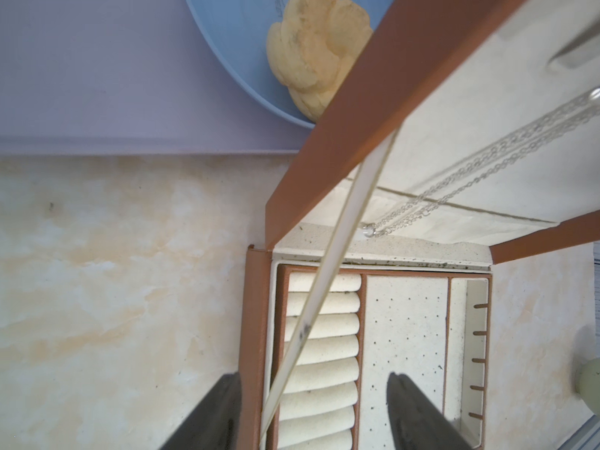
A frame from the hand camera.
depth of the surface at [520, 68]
7.2 centimeters
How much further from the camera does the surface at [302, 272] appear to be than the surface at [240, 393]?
6.4 centimeters
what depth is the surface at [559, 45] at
6.7 centimeters
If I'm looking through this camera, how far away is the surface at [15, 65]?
15.0 centimeters
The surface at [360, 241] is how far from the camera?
17.5 centimeters
